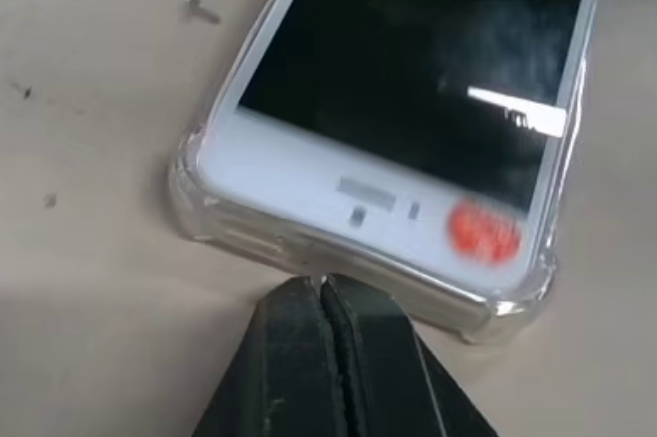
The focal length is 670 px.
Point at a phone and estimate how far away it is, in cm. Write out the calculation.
Location: (391, 119)
Edge pixels: (245, 44), (578, 106)
Size in the image = sqrt((578 - 245)**2 + (106 - 44)**2) = 339 px
Actual size ~ 5.8 cm
Distance from the camera = focal length * actual size / size in the image = 670 * 5.8 / 339 = 11.5 cm
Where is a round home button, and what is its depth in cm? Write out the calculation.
Location: (483, 234)
Edge pixels: (448, 219), (517, 251)
Size in the image = sqrt((517 - 448)**2 + (251 - 219)**2) = 76 px
Actual size ~ 1.1 cm
Distance from the camera = focal length * actual size / size in the image = 670 * 1.1 / 76 = 9.7 cm
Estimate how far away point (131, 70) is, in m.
0.114
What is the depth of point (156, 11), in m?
0.121
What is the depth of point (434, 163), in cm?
10.6
